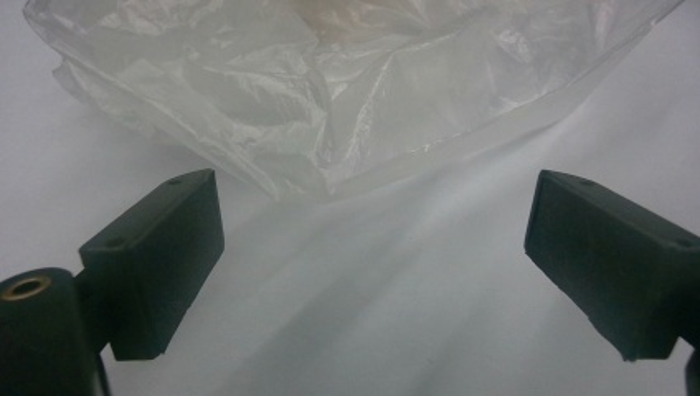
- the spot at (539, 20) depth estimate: 27.5 centimeters
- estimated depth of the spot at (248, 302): 12.6 centimeters
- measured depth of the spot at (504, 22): 27.2 centimeters
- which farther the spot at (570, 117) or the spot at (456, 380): The spot at (570, 117)
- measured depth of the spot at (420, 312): 12.4 centimeters
